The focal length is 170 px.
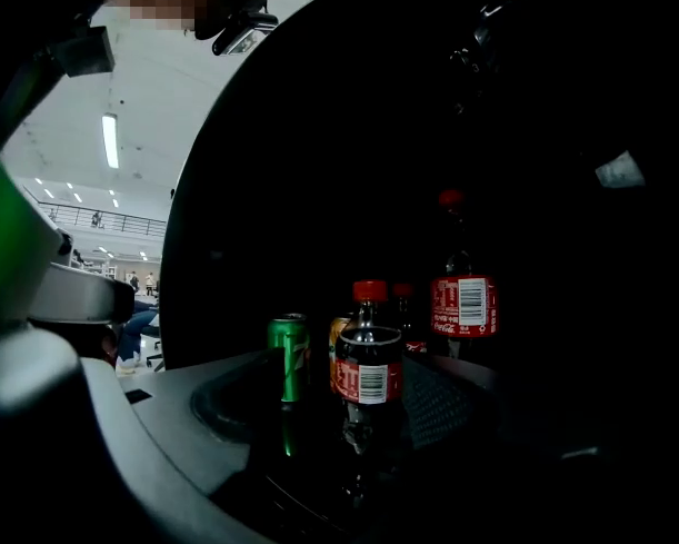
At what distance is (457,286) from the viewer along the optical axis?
0.373 feet

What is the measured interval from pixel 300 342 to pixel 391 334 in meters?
0.121

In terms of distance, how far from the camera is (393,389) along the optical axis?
11.0 centimetres

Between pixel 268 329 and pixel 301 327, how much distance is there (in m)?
0.043

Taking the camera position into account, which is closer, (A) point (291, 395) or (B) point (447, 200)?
(B) point (447, 200)

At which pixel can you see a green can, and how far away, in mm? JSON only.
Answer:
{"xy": [290, 357], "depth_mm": 184}

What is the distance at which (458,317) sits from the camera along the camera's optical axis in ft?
0.358

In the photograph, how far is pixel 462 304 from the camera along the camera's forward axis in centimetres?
10.8

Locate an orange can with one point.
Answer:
(333, 336)

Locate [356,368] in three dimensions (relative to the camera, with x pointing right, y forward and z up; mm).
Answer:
(12, 115, -72)

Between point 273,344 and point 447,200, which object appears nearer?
point 447,200

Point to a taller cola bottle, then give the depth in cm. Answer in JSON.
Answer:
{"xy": [463, 295], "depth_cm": 10.9}

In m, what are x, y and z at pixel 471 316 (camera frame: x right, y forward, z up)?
(0.096, 0.102, -0.033)

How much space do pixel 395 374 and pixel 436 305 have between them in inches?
2.55

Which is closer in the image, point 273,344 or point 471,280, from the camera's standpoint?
point 471,280

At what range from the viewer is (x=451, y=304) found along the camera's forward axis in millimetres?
115

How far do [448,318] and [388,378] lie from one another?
0.065m

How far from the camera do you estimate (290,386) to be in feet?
0.597

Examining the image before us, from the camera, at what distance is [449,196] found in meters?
0.122

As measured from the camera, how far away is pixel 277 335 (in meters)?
0.189

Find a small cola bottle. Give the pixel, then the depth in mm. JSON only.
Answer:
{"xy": [366, 357], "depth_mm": 114}
